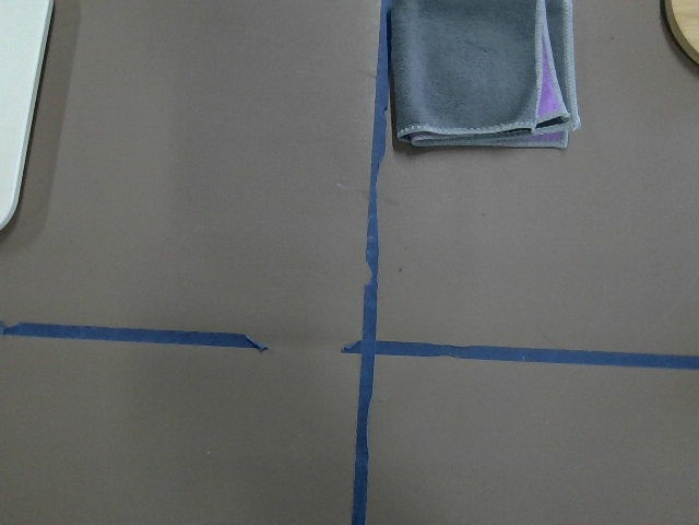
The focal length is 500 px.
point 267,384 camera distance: 36 centimetres
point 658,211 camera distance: 37 centimetres
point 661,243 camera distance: 37 centimetres
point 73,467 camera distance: 36 centimetres
